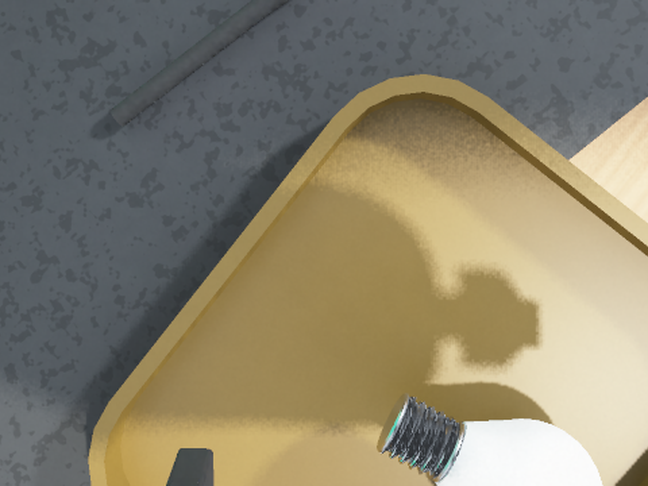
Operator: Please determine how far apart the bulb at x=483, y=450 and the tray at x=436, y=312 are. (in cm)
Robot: 4.1 centimeters
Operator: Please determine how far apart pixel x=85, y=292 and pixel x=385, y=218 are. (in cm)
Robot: 9.0 centimeters
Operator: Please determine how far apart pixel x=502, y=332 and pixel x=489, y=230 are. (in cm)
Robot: 2.8 centimeters
